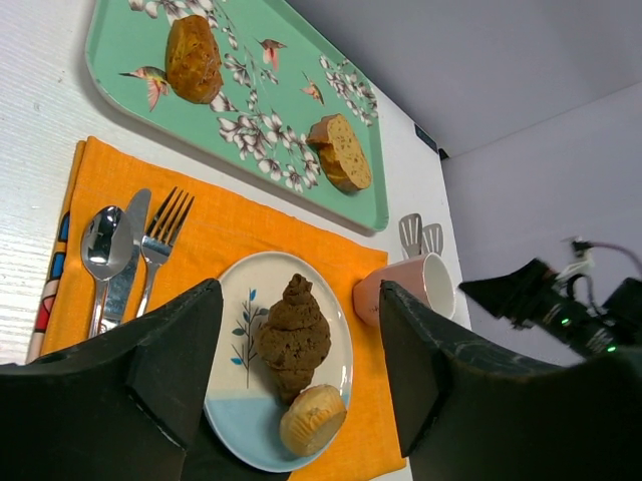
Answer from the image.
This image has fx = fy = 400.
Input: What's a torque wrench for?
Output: It tightens a bolt or nut to a set torque.
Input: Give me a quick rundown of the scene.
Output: A table is set with cutlery, a plate of baked-looking items and a cup lying on its side. A tray with two pieces of bread sits behind them. The gripper's two dark fingers reach in from the bottom of the view.
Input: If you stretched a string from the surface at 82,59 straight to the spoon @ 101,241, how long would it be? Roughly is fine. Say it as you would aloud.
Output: Six inches.
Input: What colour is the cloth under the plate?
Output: Orange
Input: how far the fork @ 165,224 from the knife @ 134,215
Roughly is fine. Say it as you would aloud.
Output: One inch.
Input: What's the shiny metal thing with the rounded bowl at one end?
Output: It's a spoon.
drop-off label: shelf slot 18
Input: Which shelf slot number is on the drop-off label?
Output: The drop-off label says shelf slot 18.
